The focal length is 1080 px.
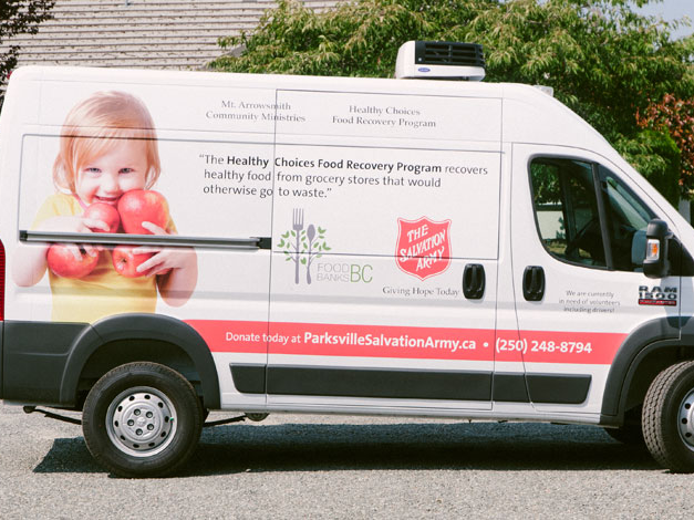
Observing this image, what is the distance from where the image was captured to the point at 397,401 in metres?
6.46

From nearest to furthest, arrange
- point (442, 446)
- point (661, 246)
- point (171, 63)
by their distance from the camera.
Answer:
point (661, 246)
point (442, 446)
point (171, 63)

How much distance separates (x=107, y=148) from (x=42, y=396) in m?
1.52

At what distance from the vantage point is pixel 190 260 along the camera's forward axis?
6417 mm

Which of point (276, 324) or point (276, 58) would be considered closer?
point (276, 324)

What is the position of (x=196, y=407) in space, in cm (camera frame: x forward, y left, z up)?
(647, 89, -88)

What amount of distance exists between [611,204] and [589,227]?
0.66 feet

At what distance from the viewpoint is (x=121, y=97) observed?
6503mm

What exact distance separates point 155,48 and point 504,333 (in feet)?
77.9

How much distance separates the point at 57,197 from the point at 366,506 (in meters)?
2.57

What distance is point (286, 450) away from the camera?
7438 mm

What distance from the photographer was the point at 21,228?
21.2ft

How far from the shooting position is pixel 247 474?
6.65 meters

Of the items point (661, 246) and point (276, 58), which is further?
point (276, 58)

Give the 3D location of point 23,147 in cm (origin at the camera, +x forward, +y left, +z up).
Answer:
(647, 191, 66)

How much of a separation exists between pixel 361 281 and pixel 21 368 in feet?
6.76

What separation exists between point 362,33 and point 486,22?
2.21m

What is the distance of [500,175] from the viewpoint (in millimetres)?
6476

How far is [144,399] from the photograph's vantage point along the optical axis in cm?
651

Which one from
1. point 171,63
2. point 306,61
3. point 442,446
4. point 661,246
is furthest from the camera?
point 171,63

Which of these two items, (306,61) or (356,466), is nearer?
(356,466)

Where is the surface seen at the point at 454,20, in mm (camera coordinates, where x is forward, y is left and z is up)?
(18450, -1840, 4106)

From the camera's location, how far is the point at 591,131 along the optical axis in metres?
6.63
